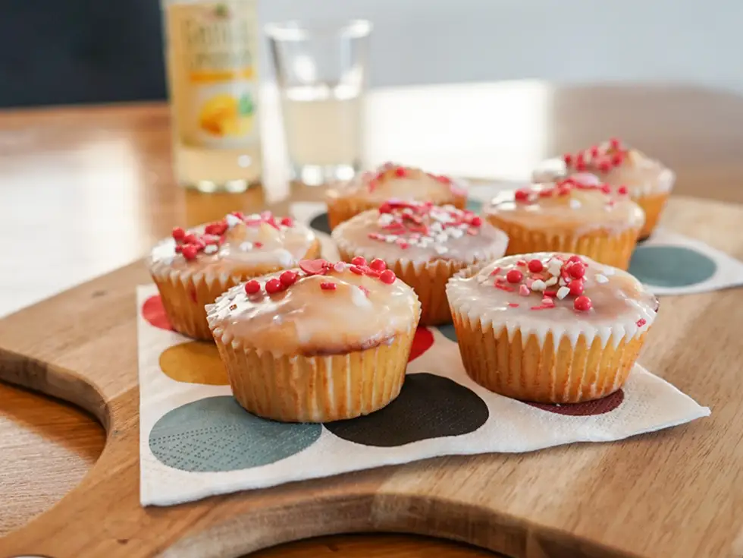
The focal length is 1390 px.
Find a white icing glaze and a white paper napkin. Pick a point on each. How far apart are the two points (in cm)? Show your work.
White icing glaze: at (560, 319), depth ≈ 47.3 cm
White paper napkin: at (387, 436), depth ≈ 44.8 cm
Gap in the image plane ≈ 7.0 cm
Depth gap = 47.3 - 44.8 = 2.5 cm
Distance = √(gap in the image plane² + depth gap²) = √(7.0² + 2.5²) = 7.4 cm
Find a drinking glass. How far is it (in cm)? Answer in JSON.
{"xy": [321, 96], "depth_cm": 73.4}
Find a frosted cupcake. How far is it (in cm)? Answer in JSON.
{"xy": [317, 340], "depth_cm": 45.2}
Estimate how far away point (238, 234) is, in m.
0.539
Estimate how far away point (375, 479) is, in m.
0.425
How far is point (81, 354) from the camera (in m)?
0.512
